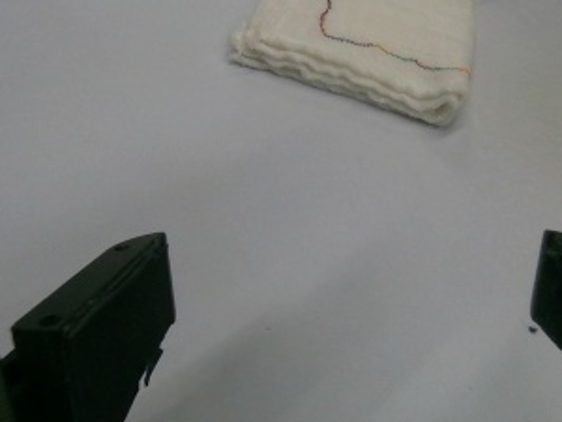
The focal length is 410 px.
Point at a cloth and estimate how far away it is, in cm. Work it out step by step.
Location: (362, 49)
Edges: (240, 63), (473, 63)
Span in pixels = 473 − 240 = 233 px
Actual span ≈ 13.5 cm
Distance from the camera = focal length × actual span ÷ span in pixels = 410 × 13.5 ÷ 233 = 23.8 cm
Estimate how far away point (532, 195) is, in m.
0.196
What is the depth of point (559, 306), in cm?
8.2
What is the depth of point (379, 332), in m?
0.142
